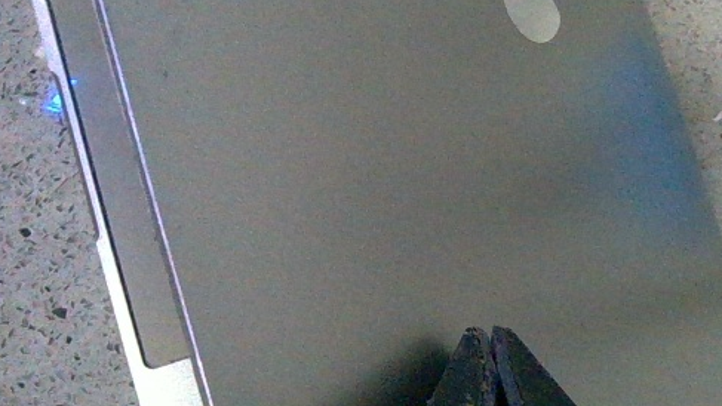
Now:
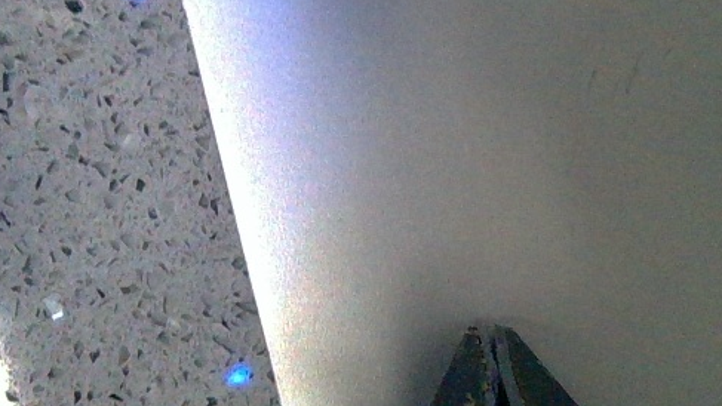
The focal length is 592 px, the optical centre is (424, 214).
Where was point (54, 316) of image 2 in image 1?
out of view
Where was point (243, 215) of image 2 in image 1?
[132, 359]
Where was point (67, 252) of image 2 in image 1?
[23, 388]
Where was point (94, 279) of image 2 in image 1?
[40, 403]
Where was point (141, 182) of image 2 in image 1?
[69, 341]
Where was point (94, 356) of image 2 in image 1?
out of view
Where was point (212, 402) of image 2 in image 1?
out of view
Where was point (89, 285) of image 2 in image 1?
out of view
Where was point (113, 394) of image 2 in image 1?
out of view
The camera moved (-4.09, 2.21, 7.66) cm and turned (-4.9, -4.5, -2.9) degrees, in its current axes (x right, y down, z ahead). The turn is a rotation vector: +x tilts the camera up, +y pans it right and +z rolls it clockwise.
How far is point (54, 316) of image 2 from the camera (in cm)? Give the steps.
Same point in image 1: out of view, so can't triangulate
Depth ≈ 9.9 cm
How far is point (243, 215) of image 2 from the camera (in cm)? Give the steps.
Same point in image 1: (132, 359)
Lens distortion: small
Corrected for the turn = (132, 359) rotated by (4.9, 4.5, 2.9) degrees = (186, 289)
Disparity in y = 289 - 215 = 74 px
Pixels from centre = 289 - 214 = 75 px
Depth = (focal length * move down - pixels from centre * move ahead) / disparity = (592 * 2.21 - 75 * 7.66) / 74 = (1308.32 - 574.5) / 74 = 733.82 / 74 = 9.9 cm
